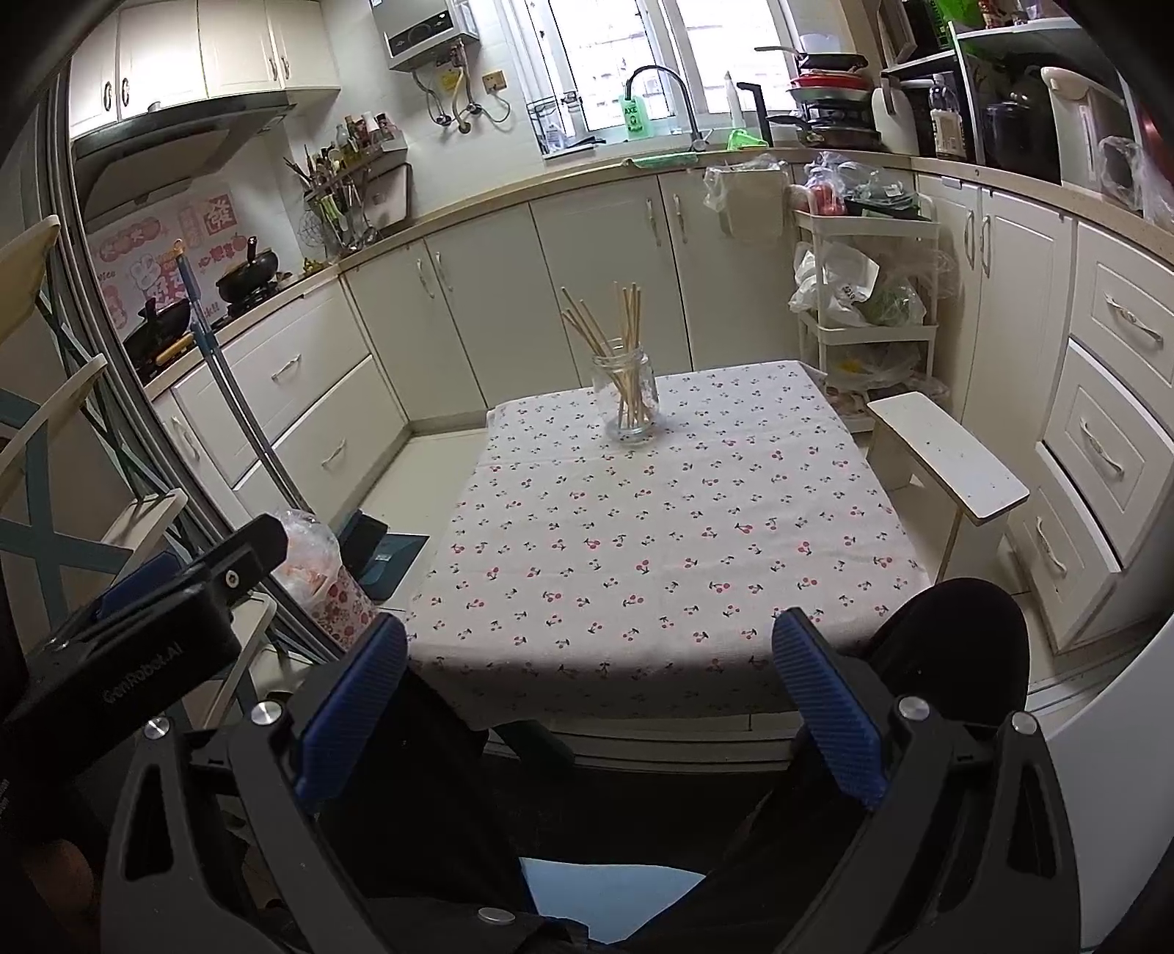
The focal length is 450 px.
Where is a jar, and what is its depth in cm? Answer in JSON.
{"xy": [625, 398], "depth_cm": 59.1}
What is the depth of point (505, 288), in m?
1.30
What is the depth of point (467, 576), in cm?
48.0
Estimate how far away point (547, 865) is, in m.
0.29
